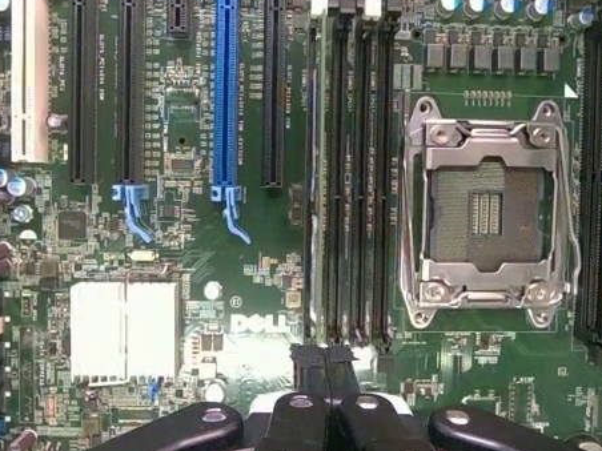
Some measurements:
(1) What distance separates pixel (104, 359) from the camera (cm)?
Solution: 22.7
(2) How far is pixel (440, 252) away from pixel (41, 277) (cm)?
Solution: 17.7
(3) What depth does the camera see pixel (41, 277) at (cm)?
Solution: 23.1
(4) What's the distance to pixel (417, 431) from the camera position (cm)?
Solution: 10.0
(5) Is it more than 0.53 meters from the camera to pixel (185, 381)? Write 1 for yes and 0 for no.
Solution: 0
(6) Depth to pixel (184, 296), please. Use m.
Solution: 0.235
